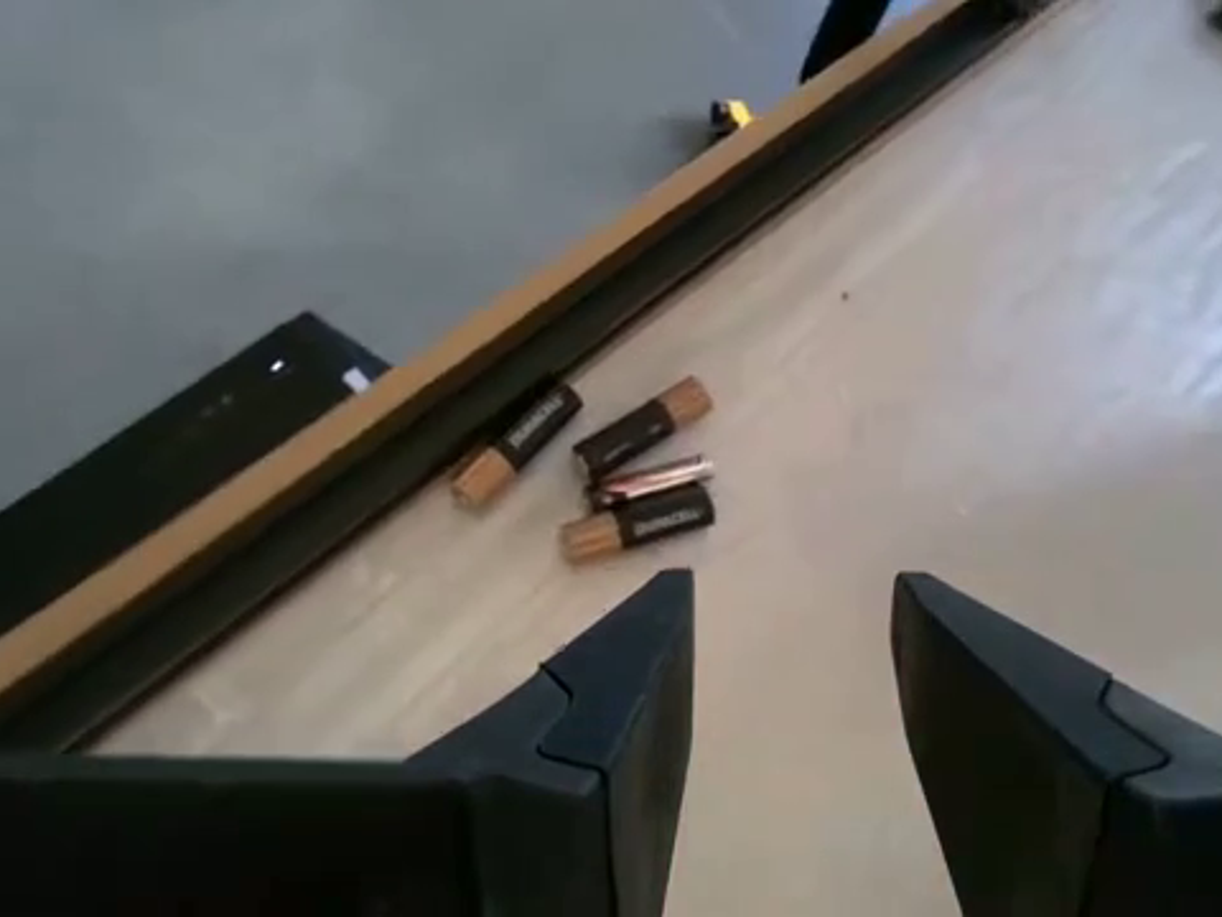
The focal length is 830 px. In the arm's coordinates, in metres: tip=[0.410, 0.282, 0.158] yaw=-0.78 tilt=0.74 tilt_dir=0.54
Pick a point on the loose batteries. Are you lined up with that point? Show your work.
Loose batteries: pixel (612, 477)
Where the gripper would land, going straight down: (618, 705)
Gap right in the picture: about -0.006 m
Gap up in the picture: about 0.069 m
Picture right, in the arm's axes = (cos(yaw), sin(yaw)) = (cos(-0.78), sin(-0.78)) = (0.711, -0.703)
Picture up, in the arm's axes = (-sin(yaw), cos(yaw)) = (0.703, 0.711)
Move = gap right * picture right + gap up * picture up = -0.006 * (0.711, -0.703) + 0.069 * (0.703, 0.711) = (0.044, 0.053) m
Goal = tip + move = (0.410, 0.282) + (0.044, 0.053) = (0.454, 0.335) m
Distance to move = sqrt(0.044^2 + 0.053^2) = 0.069 m
Lined up (within 0.02 m)? 0.069 >= 0.02, so no
